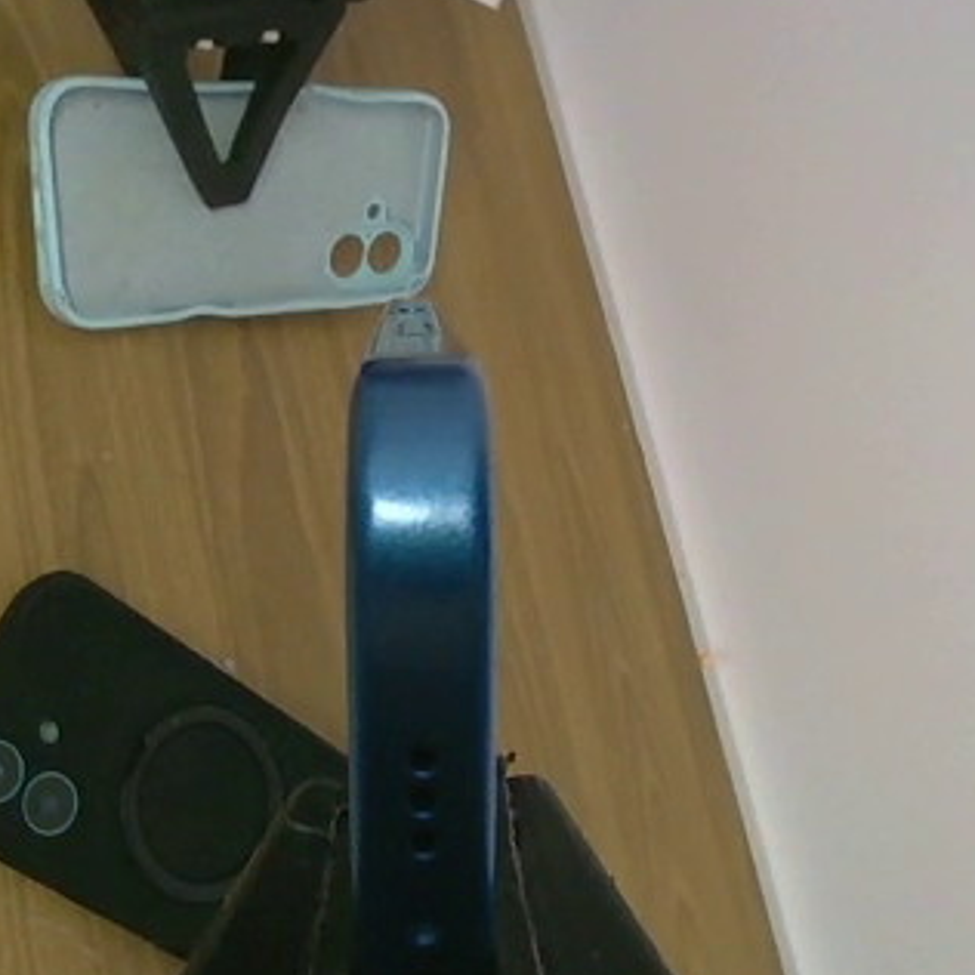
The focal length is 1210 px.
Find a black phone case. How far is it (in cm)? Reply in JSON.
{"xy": [180, 763], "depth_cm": 34.4}
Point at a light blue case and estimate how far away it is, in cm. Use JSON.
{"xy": [337, 223], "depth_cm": 43.0}
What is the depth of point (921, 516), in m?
0.507
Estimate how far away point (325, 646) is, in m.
0.407
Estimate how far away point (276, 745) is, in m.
0.369
